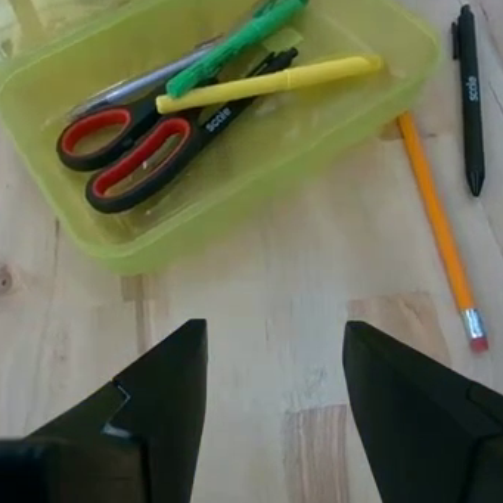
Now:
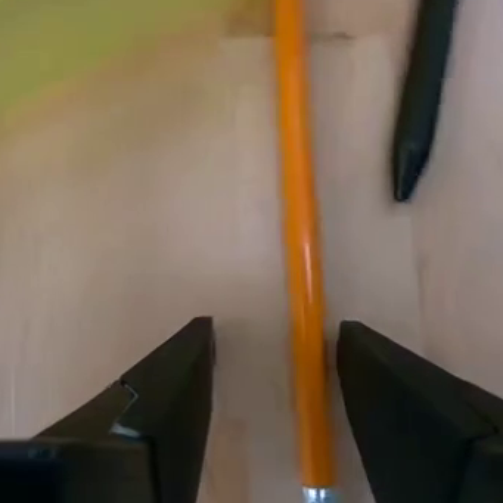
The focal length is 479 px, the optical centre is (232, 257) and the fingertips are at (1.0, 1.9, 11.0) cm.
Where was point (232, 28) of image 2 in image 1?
[384, 138]
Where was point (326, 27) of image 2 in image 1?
[425, 132]
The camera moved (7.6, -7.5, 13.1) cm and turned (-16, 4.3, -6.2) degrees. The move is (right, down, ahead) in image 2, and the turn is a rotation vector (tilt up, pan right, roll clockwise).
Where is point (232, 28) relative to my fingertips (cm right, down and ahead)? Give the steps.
Same point in image 1: (384, 138)
Lens distortion: small
With the camera's turn undone = (384, 138) rotated by (16, -4.3, 6.2) degrees = (380, 4)
Disparity in x = 380 − 232 = 148 px
Pixels from centre = 380 − 232 = 148 px
Depth = (focal length × move right − pixels from centre × move ahead) ÷ disparity = (479 × 7.6 − 148 × 13.1) ÷ 148 = (3640.4 − 1938.8) ÷ 148 = 1701.6 ÷ 148 = 11.5 cm
Right of the camera = (x − centre x) × depth ÷ focal length = (232 − 232) × 11.5 ÷ 479 = 0.0 cm
Down from the camera = (y − centre y) × depth ÷ focal length = (28 − 257) × 11.5 ÷ 479 = -5.5 cm
Offset = (right, down, depth) − fingertips = (0.0, -5.5, 11.5) − (1.0, 1.9, 11.0) = (-1.0, -7.4, 0.5) cm
Between the fingers? no
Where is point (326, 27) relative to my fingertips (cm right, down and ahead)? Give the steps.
Same point in image 1: (425, 132)
Lens distortion: small
With the camera's turn undone = (425, 132) rotated by (16, -4.3, 6.2) degrees = (424, 3)
Disparity in x = 424 − 326 = 98 px
Pixels from centre = 424 − 232 = 192 px
Depth = (focal length × move right − pixels from centre × move ahead) ÷ disparity = (479 × 7.6 − 192 × 13.1) ÷ 98 = (3640.4 − 2515.2) ÷ 98 = 1125.2 ÷ 98 = 11.5 cm
Right of the camera = (x − centre x) × depth ÷ focal length = (326 − 232) × 11.5 ÷ 479 = 2.3 cm
Down from the camera = (y − centre y) × depth ÷ focal length = (27 − 257) × 11.5 ÷ 479 = -5.5 cm
Offset = (right, down, depth) − fingertips = (2.3, -5.5, 11.5) − (1.0, 1.9, 11.0) = (1.3, -7.4, 0.5) cm
Between the fingers? no
